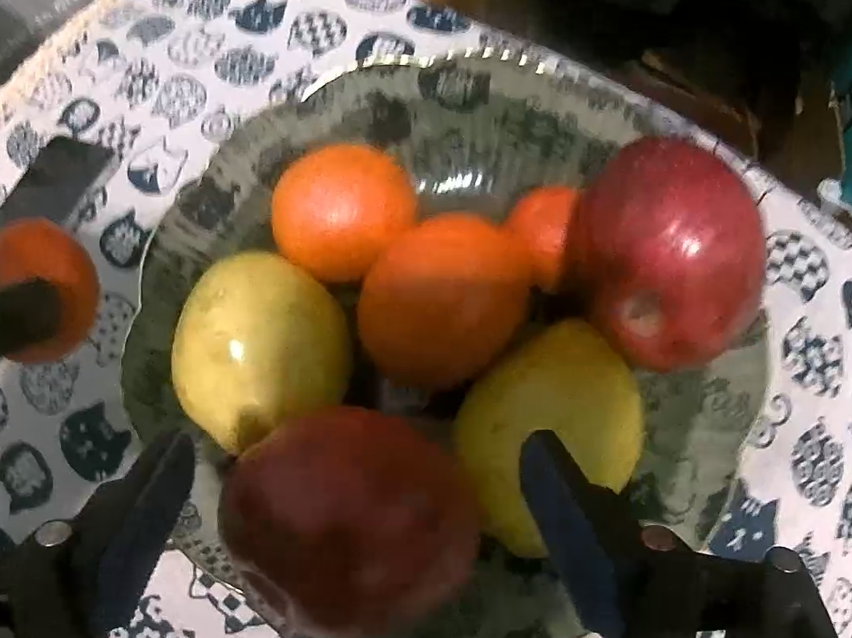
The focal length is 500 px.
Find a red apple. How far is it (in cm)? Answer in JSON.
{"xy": [666, 246], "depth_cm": 11.7}
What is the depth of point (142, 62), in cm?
30.2
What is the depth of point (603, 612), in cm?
6.3
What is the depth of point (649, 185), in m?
0.12
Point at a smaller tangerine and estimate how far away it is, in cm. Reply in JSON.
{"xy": [537, 221], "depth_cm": 17.3}
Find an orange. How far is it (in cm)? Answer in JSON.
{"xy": [444, 300], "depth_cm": 15.1}
